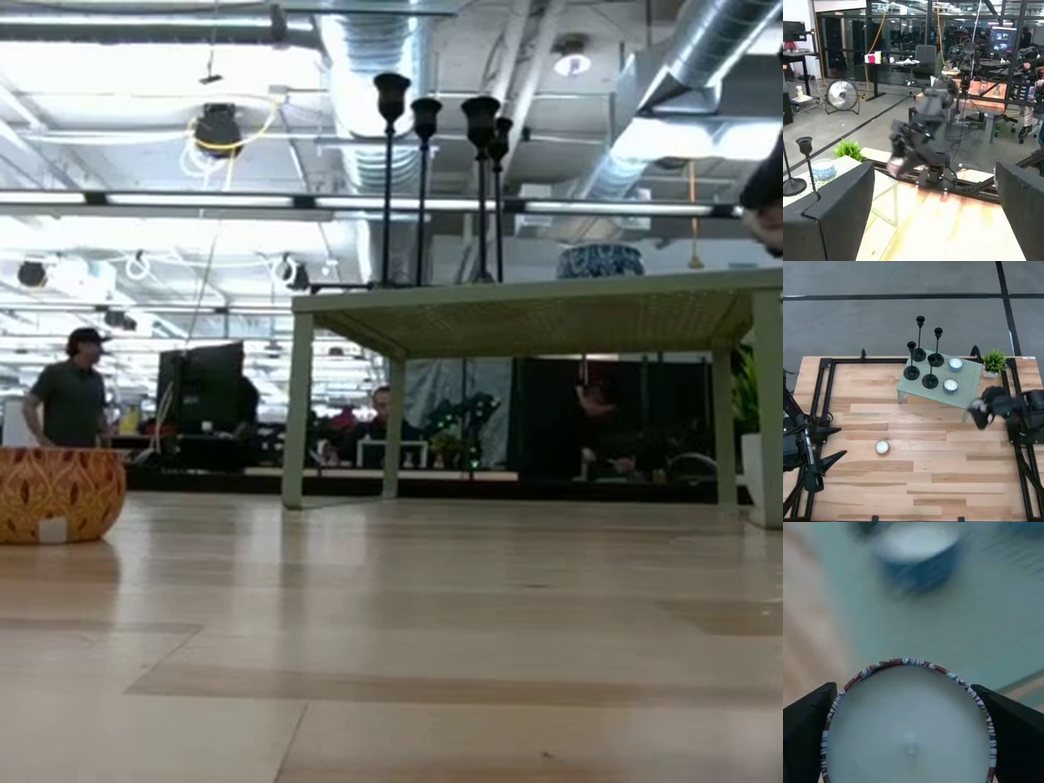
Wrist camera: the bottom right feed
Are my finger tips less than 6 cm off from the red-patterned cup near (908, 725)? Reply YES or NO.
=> YES
